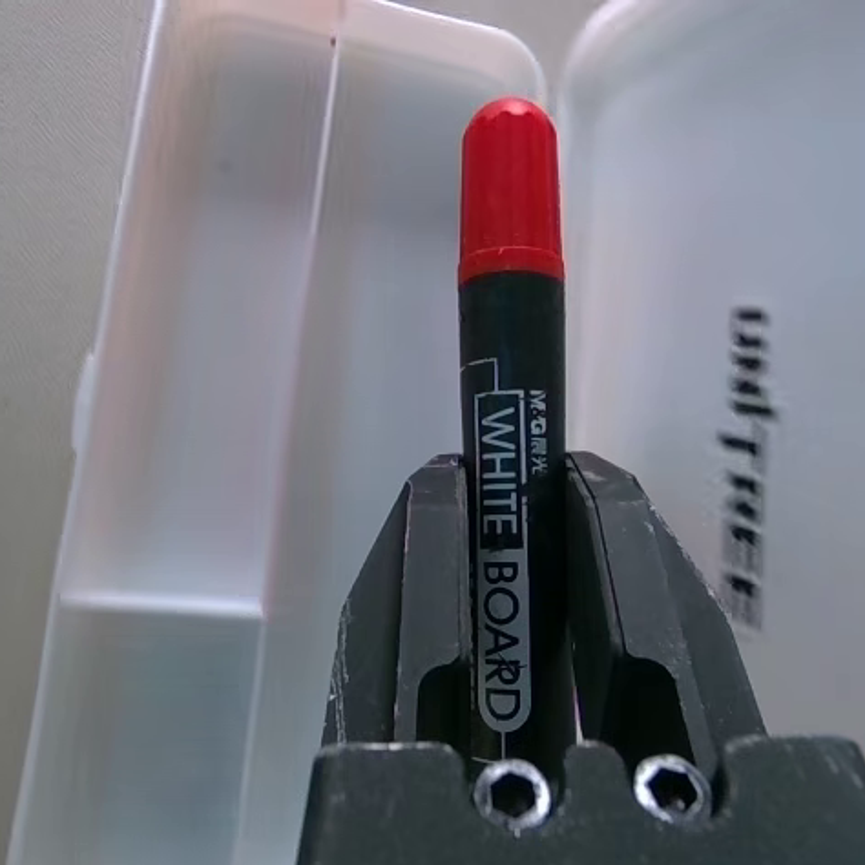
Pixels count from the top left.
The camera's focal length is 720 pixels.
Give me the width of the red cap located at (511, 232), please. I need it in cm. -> 1.4
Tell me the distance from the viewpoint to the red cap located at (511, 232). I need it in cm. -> 10.5
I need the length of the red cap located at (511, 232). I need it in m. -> 0.026
